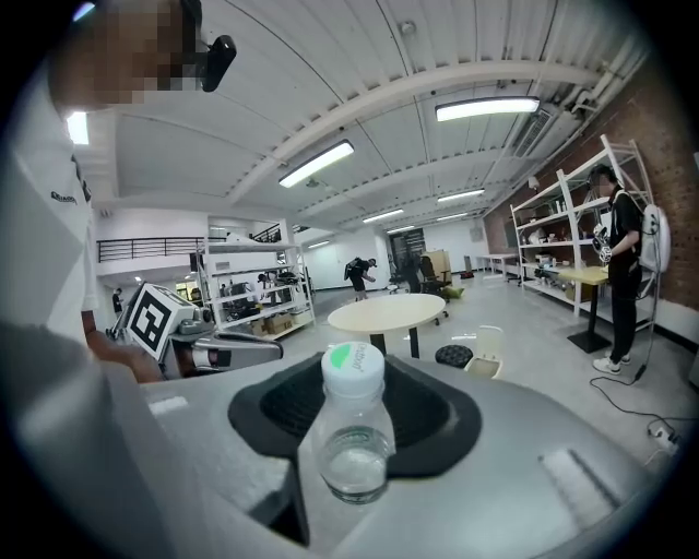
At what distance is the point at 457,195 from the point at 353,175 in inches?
100.31

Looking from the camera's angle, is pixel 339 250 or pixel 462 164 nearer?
pixel 462 164

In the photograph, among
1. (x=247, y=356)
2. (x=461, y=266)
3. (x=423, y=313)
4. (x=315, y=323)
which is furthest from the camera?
(x=461, y=266)

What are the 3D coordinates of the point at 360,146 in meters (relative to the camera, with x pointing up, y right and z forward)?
(1.862, 0.081, 2.030)

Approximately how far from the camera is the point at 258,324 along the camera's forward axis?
247.0 centimetres

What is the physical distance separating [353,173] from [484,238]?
194.41 inches

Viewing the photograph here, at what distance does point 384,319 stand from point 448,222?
5.341 meters

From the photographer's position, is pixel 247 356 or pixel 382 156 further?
pixel 382 156

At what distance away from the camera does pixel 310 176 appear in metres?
2.571

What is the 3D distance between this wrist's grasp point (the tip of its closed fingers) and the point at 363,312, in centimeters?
124.2

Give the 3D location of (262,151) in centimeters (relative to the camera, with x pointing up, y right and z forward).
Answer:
(161.1, -119.1, 167.2)

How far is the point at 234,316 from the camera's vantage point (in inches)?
86.32

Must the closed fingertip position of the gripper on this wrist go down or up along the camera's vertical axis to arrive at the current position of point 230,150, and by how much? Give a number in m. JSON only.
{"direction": "up", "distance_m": 1.615}

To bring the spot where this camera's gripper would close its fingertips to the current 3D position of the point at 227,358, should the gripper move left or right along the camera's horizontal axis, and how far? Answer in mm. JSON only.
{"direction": "left", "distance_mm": 140}

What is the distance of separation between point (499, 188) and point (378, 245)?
13.199 feet

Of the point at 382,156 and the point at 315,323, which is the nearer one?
the point at 382,156

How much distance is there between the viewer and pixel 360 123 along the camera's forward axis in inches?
62.48

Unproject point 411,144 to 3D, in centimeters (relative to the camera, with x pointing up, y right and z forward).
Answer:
(199.3, 84.4, 205.3)

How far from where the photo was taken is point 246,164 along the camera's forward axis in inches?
71.94

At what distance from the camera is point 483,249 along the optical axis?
15.890ft

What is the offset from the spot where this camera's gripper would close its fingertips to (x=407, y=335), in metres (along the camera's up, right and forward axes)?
(-0.800, 0.760, 2.137)

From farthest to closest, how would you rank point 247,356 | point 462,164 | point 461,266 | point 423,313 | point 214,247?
point 461,266 > point 462,164 > point 214,247 > point 423,313 > point 247,356

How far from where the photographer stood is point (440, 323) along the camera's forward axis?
7.812ft

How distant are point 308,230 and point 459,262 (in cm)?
517.5

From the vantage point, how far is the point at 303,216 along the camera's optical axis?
13.166 ft

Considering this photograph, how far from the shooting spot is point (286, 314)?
292.2 cm

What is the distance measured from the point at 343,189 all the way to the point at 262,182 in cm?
162.2
